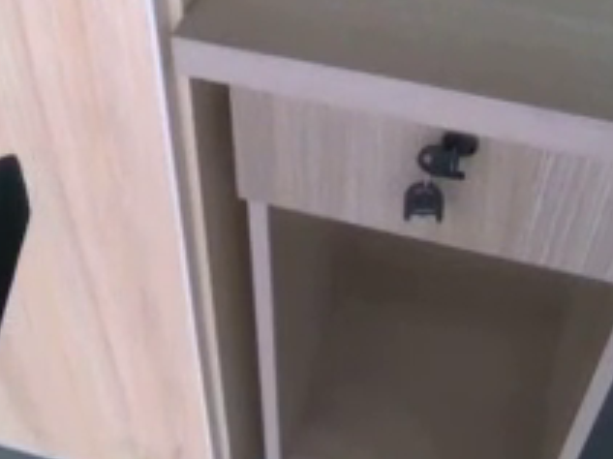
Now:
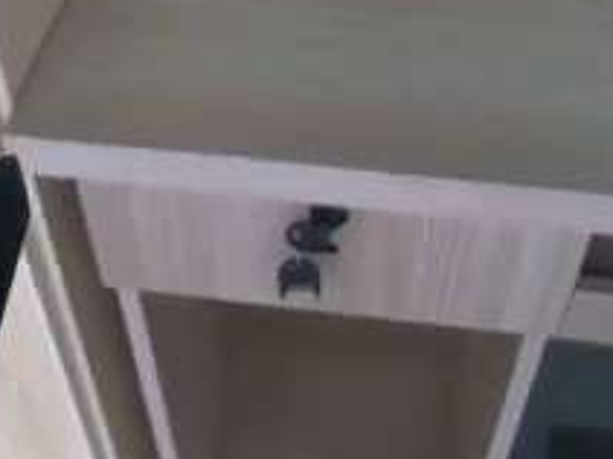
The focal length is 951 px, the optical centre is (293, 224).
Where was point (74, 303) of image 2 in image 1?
[206, 213]
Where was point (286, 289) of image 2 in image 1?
[410, 213]
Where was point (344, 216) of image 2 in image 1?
[474, 145]
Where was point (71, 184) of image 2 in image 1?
[224, 89]
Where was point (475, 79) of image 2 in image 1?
[611, 32]
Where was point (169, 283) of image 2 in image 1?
[300, 199]
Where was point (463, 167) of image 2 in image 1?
[592, 106]
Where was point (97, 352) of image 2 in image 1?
[219, 266]
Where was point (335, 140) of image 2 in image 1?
[474, 71]
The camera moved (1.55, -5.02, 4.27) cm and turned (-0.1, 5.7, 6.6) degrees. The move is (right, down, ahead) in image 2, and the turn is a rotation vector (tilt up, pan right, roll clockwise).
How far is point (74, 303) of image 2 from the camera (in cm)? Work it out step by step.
Match in image 1: (206, 213)
Lens distortion: small
Without the rotation = (206, 213) rotated by (0.1, -5.7, -6.6) degrees = (109, 227)
Disparity in y = 227 − 303 = -76 px
Pixels from centre = 227 − 224 = 3 px
Depth = (focal length × move down − pixels from centre × move ahead) / disparity = (951 × (-5.02) − 3 × 4.27) / (-76) = (-4774.02 − 12.81) / (-76) = -4786.83 / (-76) = 63.0 cm
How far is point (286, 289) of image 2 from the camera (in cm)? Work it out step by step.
Match in image 1: (410, 213)
Lens distortion: small
Without the rotation = (410, 213) rotated by (0.1, -5.7, -6.6) degrees = (313, 204)
Disparity in y = 204 − 289 = -85 px
Pixels from centre = 204 − 224 = -20 px
Depth = (focal length × move down − pixels from centre × move ahead) / disparity = (951 × (-5.02) − (-20) × 4.27) / (-85) = (-4774.02 − (-85.4)) / (-85) = -4688.62 / (-85) = 55.2 cm
